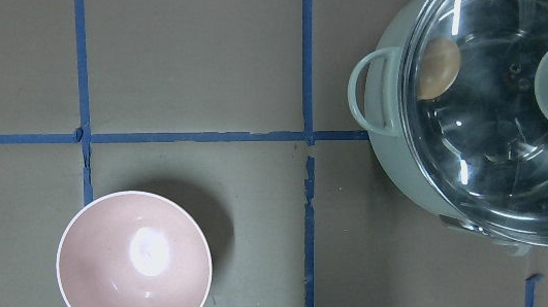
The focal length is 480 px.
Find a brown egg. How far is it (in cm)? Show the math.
Pixel: (442, 57)
Endpoints: (437, 97), (443, 37)
Apparent size = √((443 - 437)² + (97 - 37)²) = 60 px
Actual size ≈ 5.4 cm
Distance = focal length × actual size / apparent size = 480 × 5.4 / 60 = 43.2 cm
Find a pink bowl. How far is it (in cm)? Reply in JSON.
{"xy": [132, 258], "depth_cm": 51.6}
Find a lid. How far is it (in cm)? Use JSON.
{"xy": [496, 146], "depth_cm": 46.1}
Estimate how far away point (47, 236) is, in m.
0.526
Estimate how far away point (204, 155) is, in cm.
51.4
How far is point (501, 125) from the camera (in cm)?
46.0
